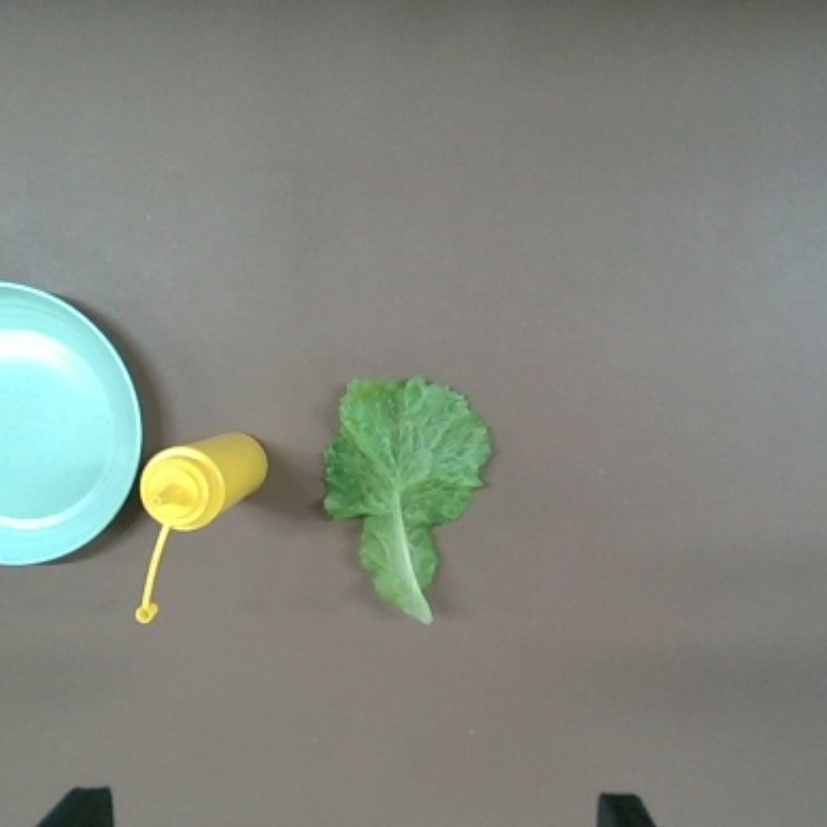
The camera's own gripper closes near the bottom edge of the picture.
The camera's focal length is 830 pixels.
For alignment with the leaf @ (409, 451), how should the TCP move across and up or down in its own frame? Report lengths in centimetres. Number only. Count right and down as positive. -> (0.9, -5.5)
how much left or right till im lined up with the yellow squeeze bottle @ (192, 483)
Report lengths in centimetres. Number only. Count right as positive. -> -10.9
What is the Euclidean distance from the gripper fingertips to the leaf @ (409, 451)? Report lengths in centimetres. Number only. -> 42.5
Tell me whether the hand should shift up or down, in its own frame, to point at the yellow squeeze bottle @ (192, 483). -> up
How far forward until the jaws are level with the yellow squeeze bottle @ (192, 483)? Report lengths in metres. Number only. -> 0.293
